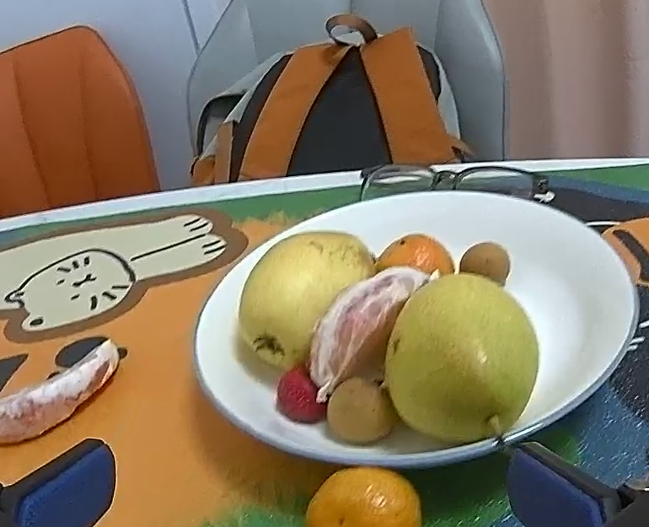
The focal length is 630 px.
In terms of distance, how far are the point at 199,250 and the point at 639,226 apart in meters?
0.310

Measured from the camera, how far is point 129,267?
1.509 ft

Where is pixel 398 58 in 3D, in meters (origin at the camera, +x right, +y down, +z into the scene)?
(0.091, -0.251, 0.738)

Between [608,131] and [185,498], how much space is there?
152.0cm

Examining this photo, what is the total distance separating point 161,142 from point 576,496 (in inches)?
46.27

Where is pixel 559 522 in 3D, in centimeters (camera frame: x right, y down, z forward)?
(4.3, 4.6, 10.1)

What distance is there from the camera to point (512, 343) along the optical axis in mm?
215

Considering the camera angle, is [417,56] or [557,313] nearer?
[557,313]

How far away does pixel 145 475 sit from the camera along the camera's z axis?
270 millimetres

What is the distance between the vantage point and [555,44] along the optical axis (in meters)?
1.400

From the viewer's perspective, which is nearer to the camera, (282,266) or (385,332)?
(385,332)

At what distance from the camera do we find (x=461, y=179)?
436mm

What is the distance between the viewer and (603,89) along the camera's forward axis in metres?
1.428

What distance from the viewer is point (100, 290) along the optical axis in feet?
1.434

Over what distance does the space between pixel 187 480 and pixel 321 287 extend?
0.105 metres

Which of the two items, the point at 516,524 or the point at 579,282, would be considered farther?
the point at 579,282

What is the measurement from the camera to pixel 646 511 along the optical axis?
7.8 centimetres
